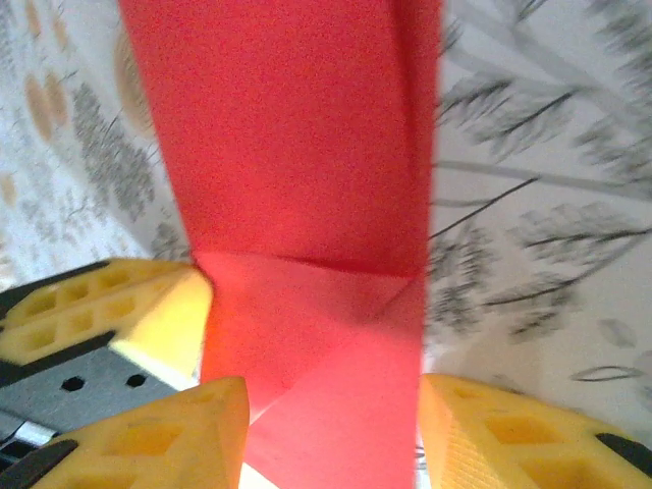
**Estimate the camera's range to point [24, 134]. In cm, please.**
29cm

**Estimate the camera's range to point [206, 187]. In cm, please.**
13cm

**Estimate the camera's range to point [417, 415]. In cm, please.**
10cm

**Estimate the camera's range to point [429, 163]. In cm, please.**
8cm

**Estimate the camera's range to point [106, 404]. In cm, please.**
13cm

